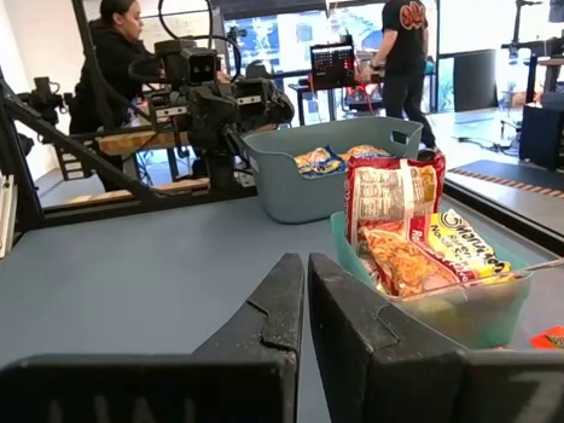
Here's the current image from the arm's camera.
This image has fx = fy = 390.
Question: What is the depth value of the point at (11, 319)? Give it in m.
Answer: 0.477

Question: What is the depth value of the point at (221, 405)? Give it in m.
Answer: 0.036

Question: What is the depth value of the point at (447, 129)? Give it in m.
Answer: 4.732

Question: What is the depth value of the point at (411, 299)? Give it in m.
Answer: 0.299

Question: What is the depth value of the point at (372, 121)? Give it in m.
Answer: 0.800

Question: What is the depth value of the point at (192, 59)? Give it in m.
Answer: 0.587

